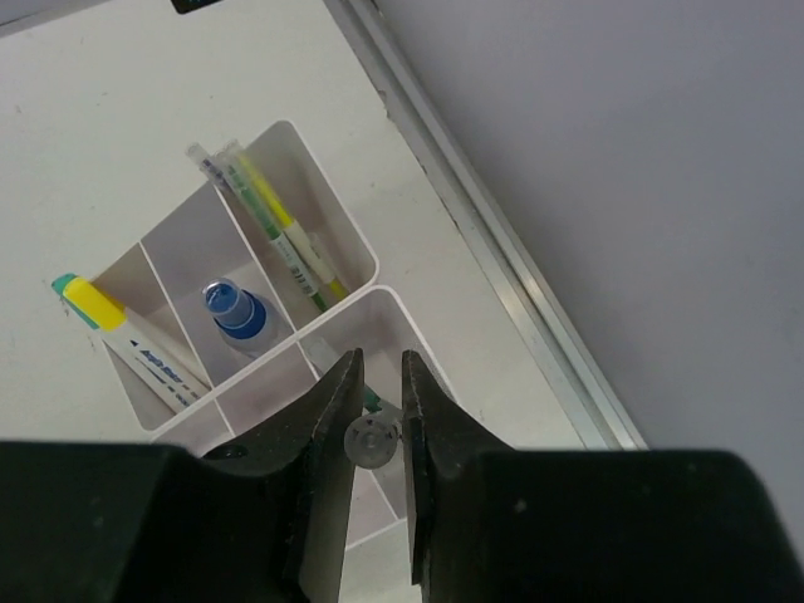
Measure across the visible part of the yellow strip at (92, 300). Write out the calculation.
Real span: about 3.1 cm
Edge pixels: (71, 282), (121, 324)
Span in the image = sqrt((121 - 71)^2 + (324 - 282)^2) = 65 px
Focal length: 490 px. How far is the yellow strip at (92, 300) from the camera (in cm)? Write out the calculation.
Distance from the camera = focal length * real span / span in the image = 490 * 3.1 / 65 = 23.4 cm
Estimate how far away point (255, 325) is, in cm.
24.1
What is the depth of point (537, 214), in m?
0.374
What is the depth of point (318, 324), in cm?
22.5
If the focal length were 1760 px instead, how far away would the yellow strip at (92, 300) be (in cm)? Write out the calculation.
Distance from the camera = focal length * real span / span in the image = 1760 * 3.1 / 65 = 83.9 cm
